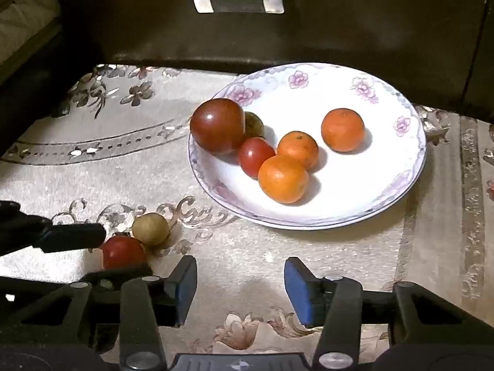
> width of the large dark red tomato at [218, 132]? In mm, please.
Approximately 43 millimeters
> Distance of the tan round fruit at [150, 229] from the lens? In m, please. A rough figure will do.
Approximately 0.22 meters
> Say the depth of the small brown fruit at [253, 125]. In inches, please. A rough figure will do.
Approximately 10 inches
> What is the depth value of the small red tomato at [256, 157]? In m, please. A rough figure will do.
Approximately 0.23 meters
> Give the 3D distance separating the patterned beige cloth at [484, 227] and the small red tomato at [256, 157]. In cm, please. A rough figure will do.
Approximately 18 centimeters
